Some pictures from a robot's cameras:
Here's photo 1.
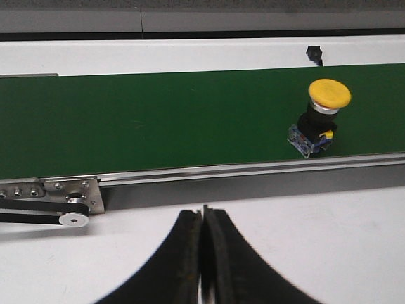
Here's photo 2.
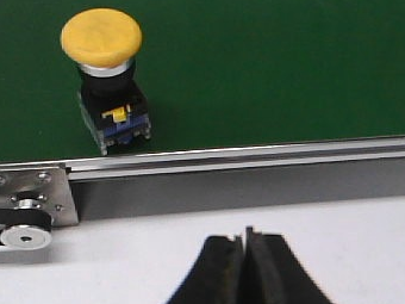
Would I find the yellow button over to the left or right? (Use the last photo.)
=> left
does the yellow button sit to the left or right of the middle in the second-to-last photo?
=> right
